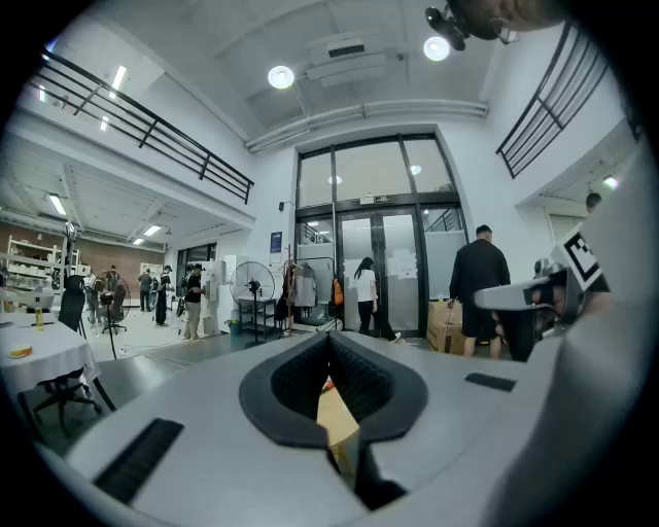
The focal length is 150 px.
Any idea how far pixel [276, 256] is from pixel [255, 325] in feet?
4.7
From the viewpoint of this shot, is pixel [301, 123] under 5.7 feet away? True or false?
False
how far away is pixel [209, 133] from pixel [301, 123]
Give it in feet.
7.0
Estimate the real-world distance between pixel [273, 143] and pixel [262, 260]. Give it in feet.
10.2
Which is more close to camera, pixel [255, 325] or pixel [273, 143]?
pixel [255, 325]
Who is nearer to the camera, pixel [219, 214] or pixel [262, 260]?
pixel [219, 214]
